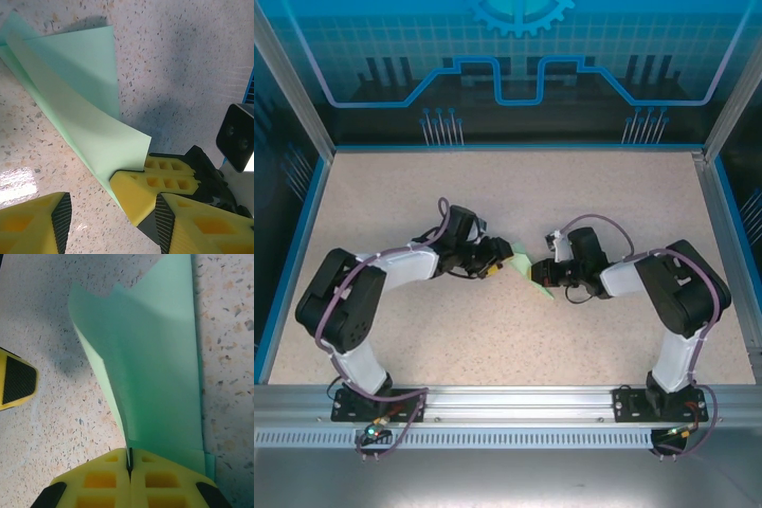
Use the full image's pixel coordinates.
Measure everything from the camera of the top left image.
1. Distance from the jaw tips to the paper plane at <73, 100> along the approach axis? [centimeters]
4.7cm
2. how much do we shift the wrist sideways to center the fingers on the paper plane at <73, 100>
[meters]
Left: 0.024m
